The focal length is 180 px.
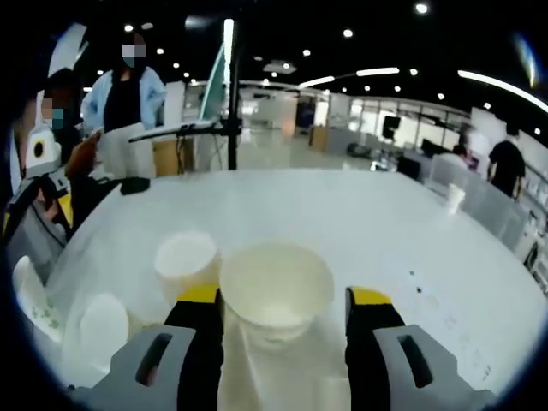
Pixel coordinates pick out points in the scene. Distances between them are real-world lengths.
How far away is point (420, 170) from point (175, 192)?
3.994 m

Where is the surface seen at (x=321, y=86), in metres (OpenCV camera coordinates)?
(1.181, -3.796, 4.604)

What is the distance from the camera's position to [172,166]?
57.39 inches

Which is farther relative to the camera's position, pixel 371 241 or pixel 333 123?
pixel 333 123

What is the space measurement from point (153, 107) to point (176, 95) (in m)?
5.500

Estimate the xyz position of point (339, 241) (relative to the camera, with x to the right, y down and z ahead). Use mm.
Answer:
(89, 53, 276)

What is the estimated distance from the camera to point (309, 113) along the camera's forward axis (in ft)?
15.900

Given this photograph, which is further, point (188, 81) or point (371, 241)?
point (188, 81)

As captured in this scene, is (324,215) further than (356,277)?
Yes

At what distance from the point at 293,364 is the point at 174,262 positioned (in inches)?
5.07

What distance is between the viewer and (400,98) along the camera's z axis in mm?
3744

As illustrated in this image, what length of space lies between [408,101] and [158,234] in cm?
592.5

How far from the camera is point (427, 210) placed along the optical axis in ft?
1.416

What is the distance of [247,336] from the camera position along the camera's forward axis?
5.30 inches

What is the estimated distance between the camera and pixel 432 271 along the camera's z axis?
0.690 ft

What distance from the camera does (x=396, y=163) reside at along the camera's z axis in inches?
149.19

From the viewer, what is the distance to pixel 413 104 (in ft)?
11.443

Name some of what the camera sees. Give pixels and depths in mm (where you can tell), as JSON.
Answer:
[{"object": "lone cup", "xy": [454, 197]}, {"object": "person", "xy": [124, 107]}, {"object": "stand pole", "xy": [230, 111], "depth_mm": 547}, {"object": "white table", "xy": [360, 215], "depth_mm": 360}, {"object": "upright cup", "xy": [276, 287]}]
